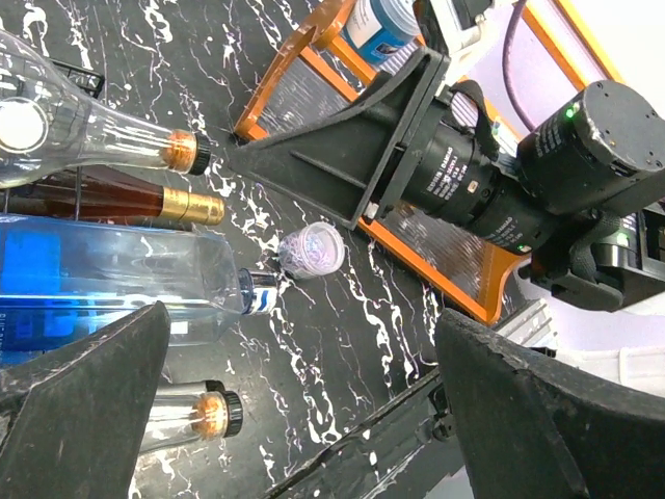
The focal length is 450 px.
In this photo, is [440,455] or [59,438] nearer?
[59,438]

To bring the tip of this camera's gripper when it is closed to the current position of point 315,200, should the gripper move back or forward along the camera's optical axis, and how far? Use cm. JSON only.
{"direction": "forward", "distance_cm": 10.8}

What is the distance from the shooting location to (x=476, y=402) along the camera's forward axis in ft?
0.371

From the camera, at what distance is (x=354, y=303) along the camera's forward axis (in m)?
0.589

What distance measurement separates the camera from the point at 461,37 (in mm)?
276

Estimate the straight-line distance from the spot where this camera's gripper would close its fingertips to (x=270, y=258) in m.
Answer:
0.380

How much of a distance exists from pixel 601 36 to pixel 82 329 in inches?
32.43

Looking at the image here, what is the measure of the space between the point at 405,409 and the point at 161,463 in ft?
1.075

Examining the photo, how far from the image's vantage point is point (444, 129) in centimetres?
27.7

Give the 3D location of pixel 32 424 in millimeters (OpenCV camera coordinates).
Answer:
(-51, 30, 73)

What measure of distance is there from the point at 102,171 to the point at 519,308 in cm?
74.5

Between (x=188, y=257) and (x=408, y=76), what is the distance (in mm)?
170

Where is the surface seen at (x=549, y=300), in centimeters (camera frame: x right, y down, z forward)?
(41.9, 10.0, 89.4)

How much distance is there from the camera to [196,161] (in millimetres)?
303

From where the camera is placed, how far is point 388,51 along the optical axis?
46.2cm

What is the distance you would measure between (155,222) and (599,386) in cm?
42.2

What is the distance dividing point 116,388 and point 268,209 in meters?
0.440

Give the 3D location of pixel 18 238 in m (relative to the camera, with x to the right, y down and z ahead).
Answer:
(-0.167, -0.006, 0.227)

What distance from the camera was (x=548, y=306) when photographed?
0.894m

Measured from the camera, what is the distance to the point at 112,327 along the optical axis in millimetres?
112

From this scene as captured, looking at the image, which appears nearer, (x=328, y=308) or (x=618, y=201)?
(x=618, y=201)

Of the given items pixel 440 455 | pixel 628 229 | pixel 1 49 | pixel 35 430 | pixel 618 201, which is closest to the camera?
pixel 35 430

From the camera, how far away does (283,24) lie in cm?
63.0

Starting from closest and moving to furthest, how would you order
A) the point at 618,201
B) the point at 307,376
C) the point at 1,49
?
the point at 1,49 < the point at 618,201 < the point at 307,376

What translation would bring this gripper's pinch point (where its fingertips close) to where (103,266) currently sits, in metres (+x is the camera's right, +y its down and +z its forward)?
(-0.118, -0.009, 0.097)

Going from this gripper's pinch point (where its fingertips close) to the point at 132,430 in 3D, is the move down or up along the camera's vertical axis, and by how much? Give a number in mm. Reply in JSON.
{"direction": "down", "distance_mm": 29}
